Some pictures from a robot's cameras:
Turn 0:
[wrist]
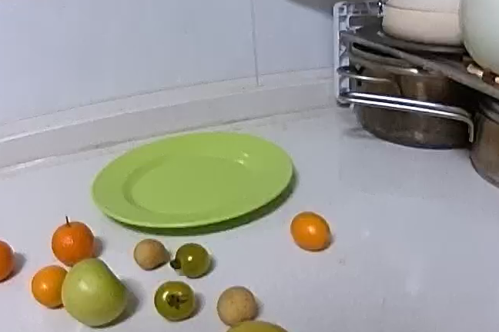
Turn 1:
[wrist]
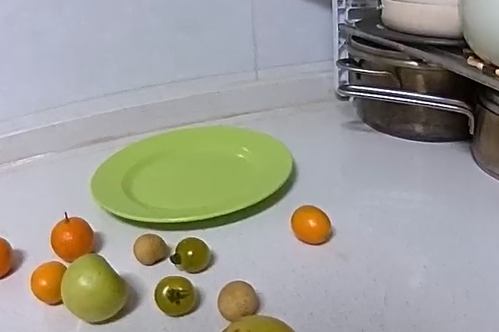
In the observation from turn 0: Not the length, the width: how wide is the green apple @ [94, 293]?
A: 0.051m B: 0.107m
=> A: 0.051m
